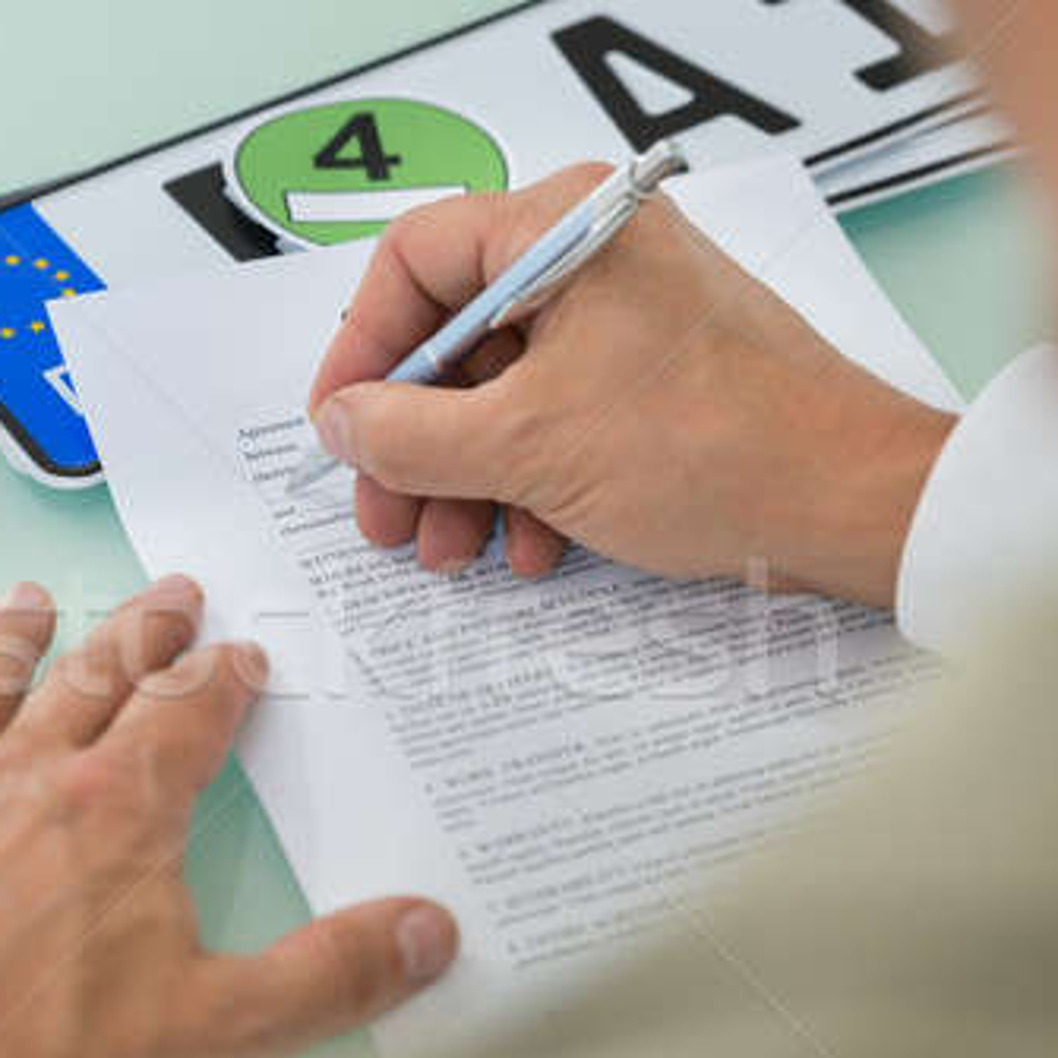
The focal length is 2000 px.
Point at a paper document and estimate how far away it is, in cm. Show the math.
Pixel: (487, 664)
Endpoints: (52, 311), (772, 835)
Size in pixels = sqrt((772 - 52)**2 + (835 - 311)**2) = 890 px
True size ~ 21.7 cm
Distance from the camera = focal length * true size / size in pixels = 2000 * 21.7 / 890 = 48.8 cm
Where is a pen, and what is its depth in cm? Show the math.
Pixel: (529, 279)
Endpoints: (288, 487), (677, 146)
Size in pixels = sqrt((677 - 288)**2 + (487 - 146)**2) = 517 px
True size ~ 12.5 cm
Distance from the camera = focal length * true size / size in pixels = 2000 * 12.5 / 517 = 48.4 cm
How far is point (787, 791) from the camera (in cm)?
46.4
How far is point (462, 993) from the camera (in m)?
0.44
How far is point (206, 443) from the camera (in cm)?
53.0
